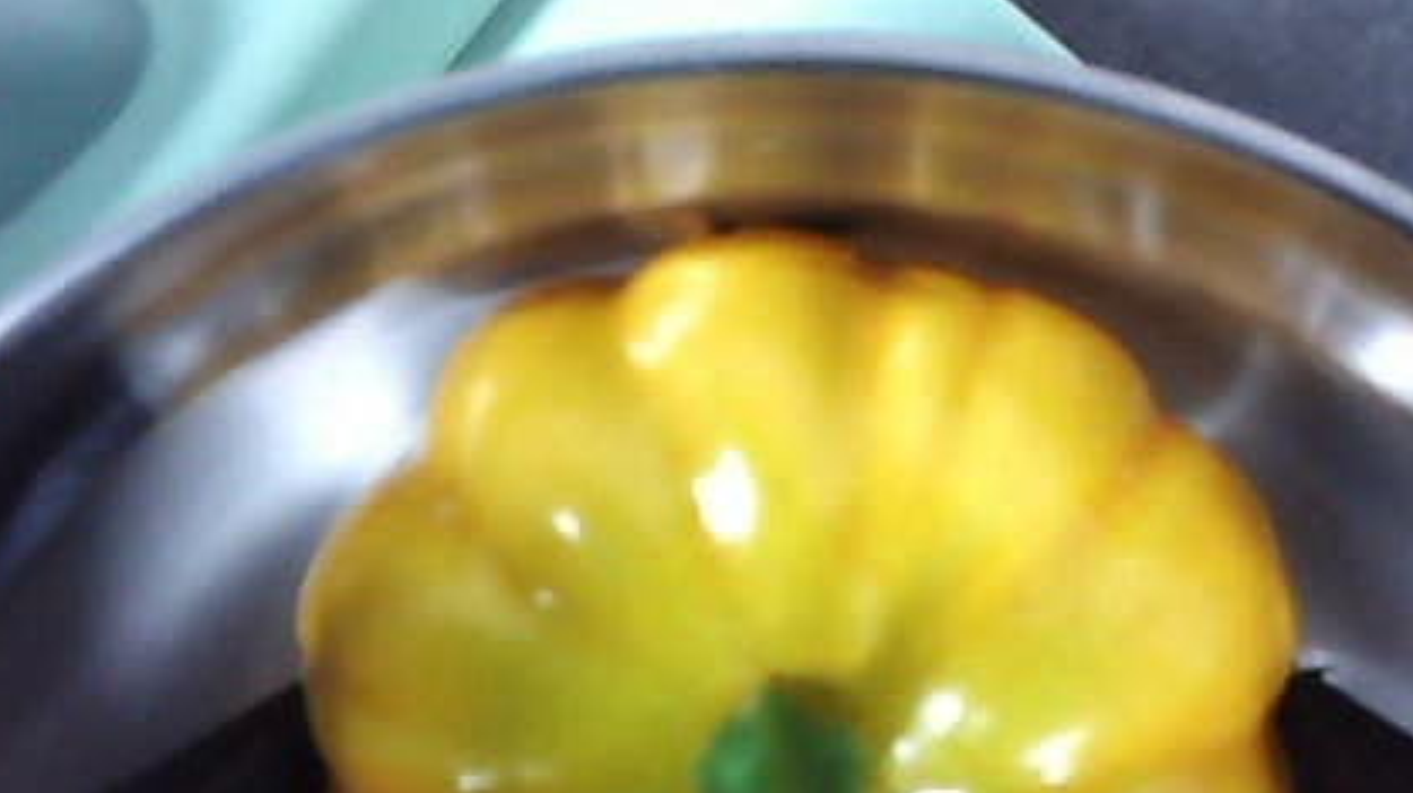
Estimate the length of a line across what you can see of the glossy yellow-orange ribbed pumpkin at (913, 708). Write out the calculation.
True span ≈ 6.2 cm
Opposite edges: (313, 708), (1268, 708)
Span in pixels = 1268 − 313 = 955 px
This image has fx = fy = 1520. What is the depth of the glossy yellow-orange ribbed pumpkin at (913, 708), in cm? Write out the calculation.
Distance = focal length × true span ÷ span in pixels = 1520 × 6.2 ÷ 955 = 9.9 cm
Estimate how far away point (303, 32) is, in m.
0.146
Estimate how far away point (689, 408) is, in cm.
9.7
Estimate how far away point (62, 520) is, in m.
0.107
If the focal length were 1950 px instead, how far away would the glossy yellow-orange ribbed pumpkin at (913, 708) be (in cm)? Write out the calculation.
Distance = focal length × true span ÷ span in pixels = 1950 × 6.2 ÷ 955 = 12.7 cm
